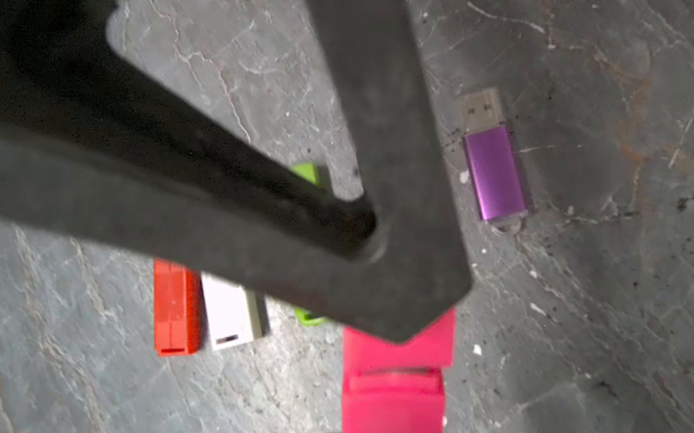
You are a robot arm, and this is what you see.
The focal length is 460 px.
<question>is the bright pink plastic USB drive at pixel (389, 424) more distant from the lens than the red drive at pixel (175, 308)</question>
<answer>no</answer>
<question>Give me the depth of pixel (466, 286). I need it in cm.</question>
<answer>6.5 centimeters from the camera.</answer>
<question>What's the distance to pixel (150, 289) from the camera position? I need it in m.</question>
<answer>I'd estimate 0.206 meters.</answer>
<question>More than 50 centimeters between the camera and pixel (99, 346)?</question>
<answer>no</answer>
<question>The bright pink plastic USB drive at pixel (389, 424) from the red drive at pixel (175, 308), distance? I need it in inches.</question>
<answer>They're about 5.2 inches apart.</answer>
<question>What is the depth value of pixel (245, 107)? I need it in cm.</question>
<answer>Approximately 20.2 centimeters.</answer>
